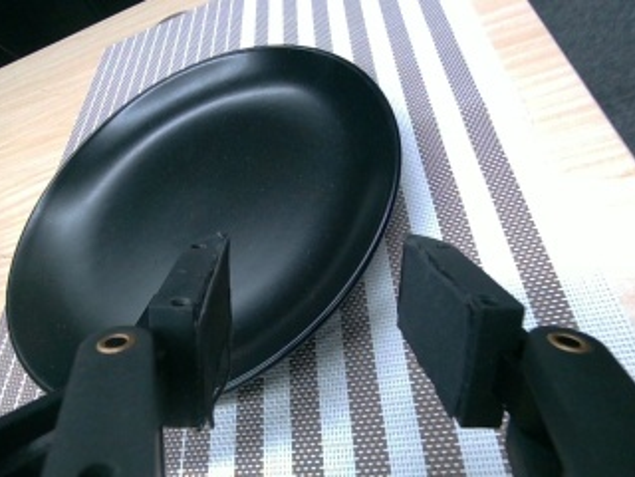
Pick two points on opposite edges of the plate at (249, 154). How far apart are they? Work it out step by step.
Real size ≈ 19.9 cm
Edges: (47, 388), (361, 73)
Size in the image = sqrt((361 - 47)^2 + (388 - 73)^2) = 445 px
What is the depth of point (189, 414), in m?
0.073
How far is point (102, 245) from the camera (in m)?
0.248
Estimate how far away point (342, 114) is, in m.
0.220
